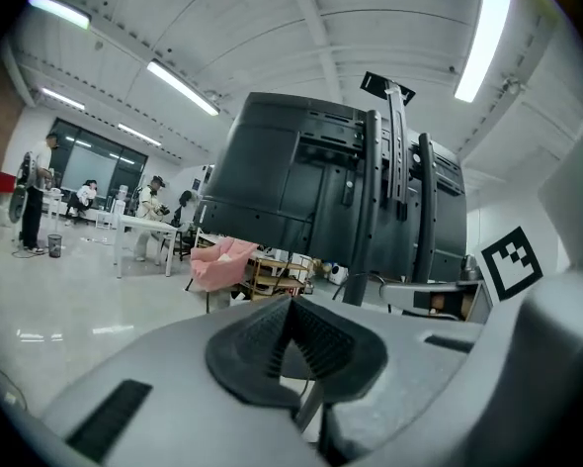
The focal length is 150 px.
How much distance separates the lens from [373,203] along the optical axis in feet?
1.130

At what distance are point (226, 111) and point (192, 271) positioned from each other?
267.4 cm

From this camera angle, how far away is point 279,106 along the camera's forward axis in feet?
1.713

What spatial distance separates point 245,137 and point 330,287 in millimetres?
2684

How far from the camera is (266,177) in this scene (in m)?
0.477

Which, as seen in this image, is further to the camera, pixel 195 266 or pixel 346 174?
pixel 195 266

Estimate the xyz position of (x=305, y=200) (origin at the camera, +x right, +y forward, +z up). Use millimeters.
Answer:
(45, 463, 105)

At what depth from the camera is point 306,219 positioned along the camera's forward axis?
45.4cm

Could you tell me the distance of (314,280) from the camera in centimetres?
285.4

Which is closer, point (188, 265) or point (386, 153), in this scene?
point (386, 153)

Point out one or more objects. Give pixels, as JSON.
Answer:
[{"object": "pink chair", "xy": [222, 258]}]

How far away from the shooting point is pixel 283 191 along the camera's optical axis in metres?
0.469

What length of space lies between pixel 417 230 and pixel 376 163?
28.7 centimetres

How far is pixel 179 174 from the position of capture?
453.4 cm

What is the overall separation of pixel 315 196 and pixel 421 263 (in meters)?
0.379

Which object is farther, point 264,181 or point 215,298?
point 215,298

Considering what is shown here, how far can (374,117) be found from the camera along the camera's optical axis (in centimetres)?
35.4

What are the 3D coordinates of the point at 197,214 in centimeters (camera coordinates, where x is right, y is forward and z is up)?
(-33.8, 48.2, 6.6)
